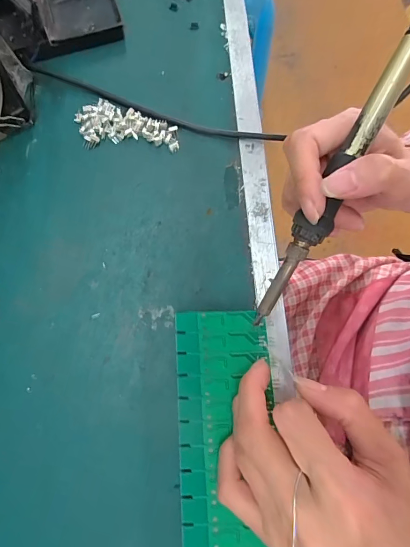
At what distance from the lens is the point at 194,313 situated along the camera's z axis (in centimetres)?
24.2

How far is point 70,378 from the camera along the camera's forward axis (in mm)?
232

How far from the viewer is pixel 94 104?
0.929ft

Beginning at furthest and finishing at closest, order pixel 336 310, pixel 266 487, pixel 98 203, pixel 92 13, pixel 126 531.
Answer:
1. pixel 336 310
2. pixel 92 13
3. pixel 98 203
4. pixel 126 531
5. pixel 266 487

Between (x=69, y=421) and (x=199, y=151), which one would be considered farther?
(x=199, y=151)

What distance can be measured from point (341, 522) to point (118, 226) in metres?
0.216

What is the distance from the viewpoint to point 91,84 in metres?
0.290

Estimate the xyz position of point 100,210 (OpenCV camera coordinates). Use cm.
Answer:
(-8.7, -5.3, 26.6)

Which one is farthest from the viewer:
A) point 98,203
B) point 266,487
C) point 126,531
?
point 98,203

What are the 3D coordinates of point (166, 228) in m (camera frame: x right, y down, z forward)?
(-0.033, -0.037, 0.267)

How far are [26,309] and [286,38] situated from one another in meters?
1.461

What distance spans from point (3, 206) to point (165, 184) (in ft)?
0.436

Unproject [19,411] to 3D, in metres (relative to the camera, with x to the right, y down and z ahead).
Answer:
(-0.128, 0.093, 0.224)

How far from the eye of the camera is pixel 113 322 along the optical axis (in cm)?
24.5

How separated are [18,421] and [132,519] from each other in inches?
3.83

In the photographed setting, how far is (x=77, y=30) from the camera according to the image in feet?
0.974

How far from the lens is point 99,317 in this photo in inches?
9.60

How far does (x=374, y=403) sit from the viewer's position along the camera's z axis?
340mm

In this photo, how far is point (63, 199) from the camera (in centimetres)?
26.5

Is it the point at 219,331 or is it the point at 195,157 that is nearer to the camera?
the point at 219,331

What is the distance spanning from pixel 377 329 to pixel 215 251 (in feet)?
0.725

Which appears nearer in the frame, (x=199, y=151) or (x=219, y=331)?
(x=219, y=331)

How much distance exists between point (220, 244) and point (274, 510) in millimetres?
164
